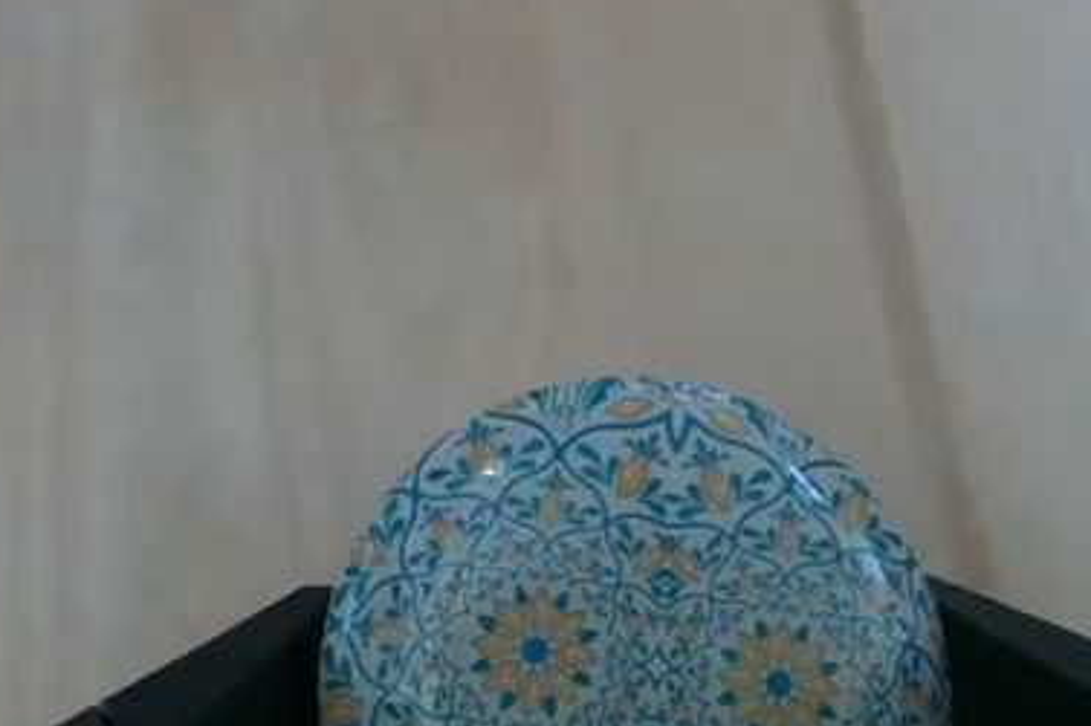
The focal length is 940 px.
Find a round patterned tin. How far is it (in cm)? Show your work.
Position in the image: (638, 684)
Endpoints: (322, 668), (944, 668)
Apparent span = 944 - 322 = 622 px
Actual span ≈ 6.0 cm
Depth = focal length · actual span / apparent span = 940 · 6.0 / 622 = 9.1 cm
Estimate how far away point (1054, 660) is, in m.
0.08
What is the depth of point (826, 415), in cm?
13.6
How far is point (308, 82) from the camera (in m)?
0.15
